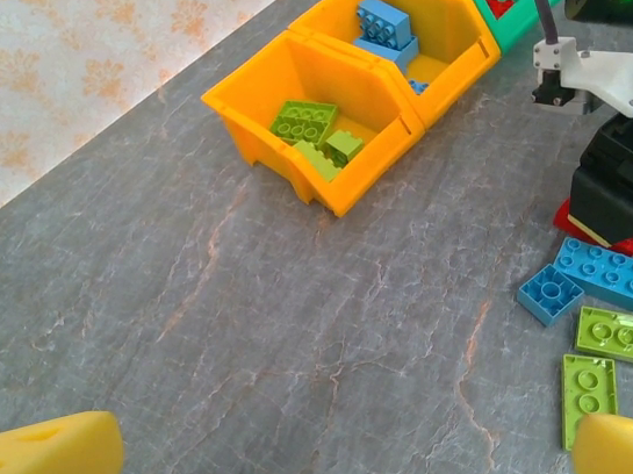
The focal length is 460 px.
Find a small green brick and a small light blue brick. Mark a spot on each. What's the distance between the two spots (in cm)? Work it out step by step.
Small green brick: pixel (590, 385), depth: about 30.8 cm
Small light blue brick: pixel (386, 26), depth: about 48.5 cm
Offset in the image plane: about 35.8 cm
Depth offset = 48.5 - 30.8 = 17.7 cm
Total distance = sqrt(offset in the image plane^2 + depth offset^2) = sqrt(35.8^2 + 17.7^2) = 39.9 cm
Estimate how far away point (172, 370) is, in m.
0.391
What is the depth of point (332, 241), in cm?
42.2
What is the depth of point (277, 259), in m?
0.425
